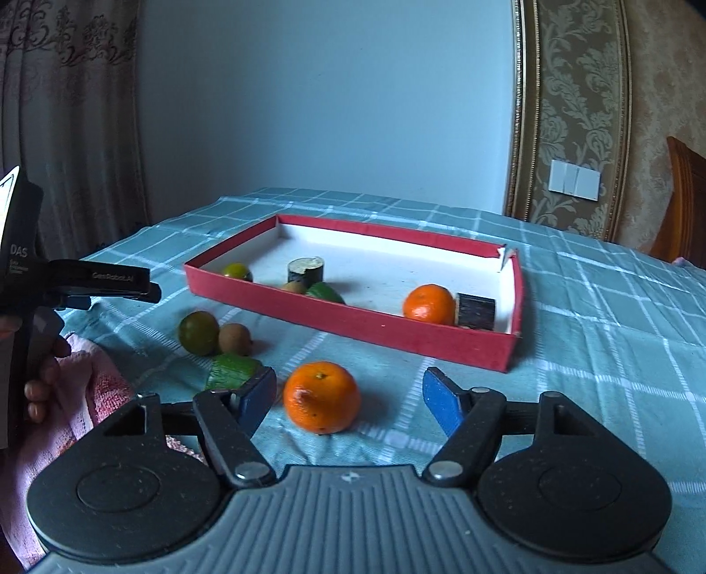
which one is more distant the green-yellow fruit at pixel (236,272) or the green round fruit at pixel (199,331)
green-yellow fruit
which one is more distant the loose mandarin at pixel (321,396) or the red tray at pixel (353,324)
red tray
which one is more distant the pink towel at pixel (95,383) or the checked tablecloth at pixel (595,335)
checked tablecloth
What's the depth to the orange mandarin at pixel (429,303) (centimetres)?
25.3
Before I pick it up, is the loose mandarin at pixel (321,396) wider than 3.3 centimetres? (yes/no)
Yes.
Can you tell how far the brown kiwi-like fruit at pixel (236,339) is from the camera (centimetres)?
23.4
